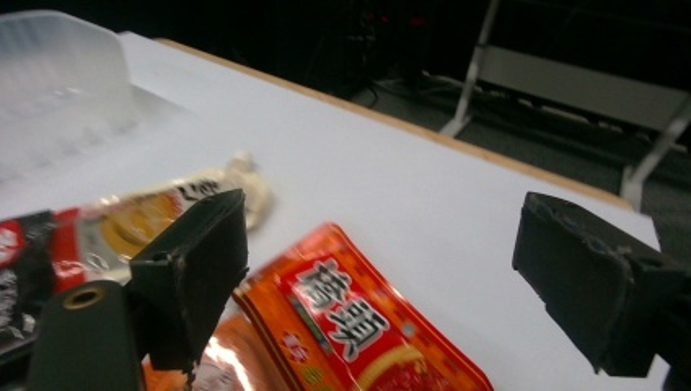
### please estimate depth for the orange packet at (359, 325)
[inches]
Depth: 8.4 in.

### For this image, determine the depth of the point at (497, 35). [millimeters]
Around 1529 mm.

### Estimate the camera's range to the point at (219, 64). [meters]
It's 0.546 m away.

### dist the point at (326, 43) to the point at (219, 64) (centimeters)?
Somewhere around 108.7 cm.

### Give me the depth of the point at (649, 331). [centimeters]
Estimated at 6.2 cm.

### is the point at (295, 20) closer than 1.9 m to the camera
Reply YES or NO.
YES.

